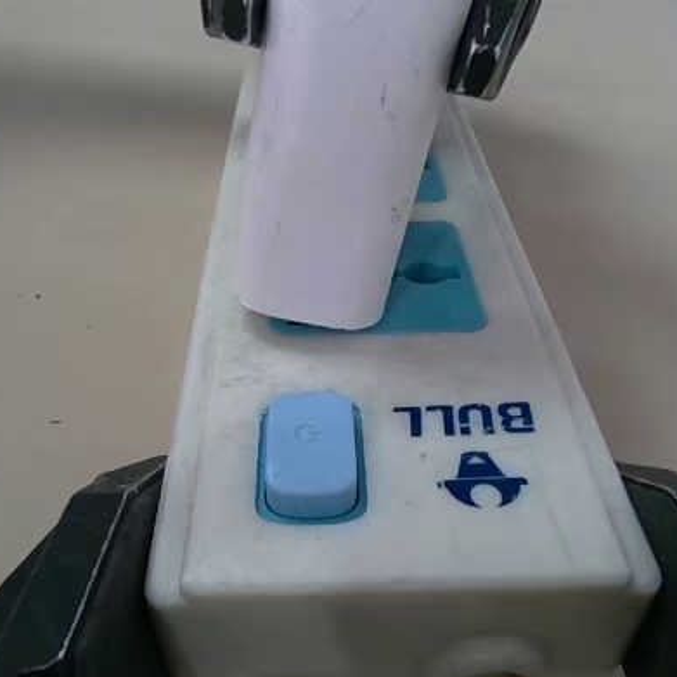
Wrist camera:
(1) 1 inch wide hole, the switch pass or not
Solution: Yes.
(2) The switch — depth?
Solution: 3.1 inches.
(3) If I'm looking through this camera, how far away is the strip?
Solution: 3.2 inches.
